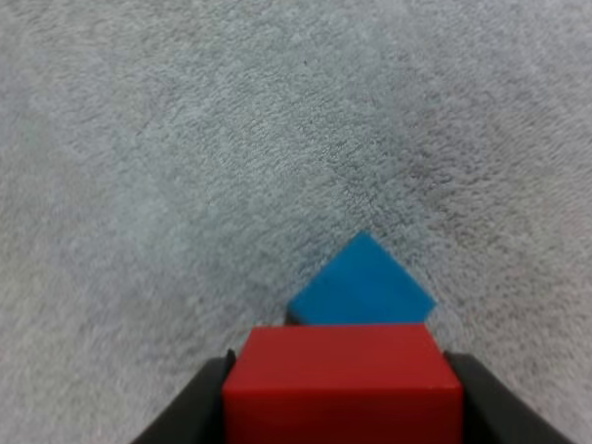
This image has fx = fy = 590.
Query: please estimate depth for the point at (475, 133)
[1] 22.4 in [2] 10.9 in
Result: [2]
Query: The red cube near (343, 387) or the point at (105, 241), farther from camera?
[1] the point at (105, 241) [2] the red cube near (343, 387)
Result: [1]
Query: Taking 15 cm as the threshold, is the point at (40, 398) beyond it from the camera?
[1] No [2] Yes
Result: [2]
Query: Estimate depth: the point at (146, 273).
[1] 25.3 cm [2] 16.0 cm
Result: [1]
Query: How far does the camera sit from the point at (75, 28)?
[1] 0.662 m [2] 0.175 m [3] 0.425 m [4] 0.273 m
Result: [4]
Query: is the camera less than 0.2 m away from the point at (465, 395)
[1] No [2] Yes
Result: [2]
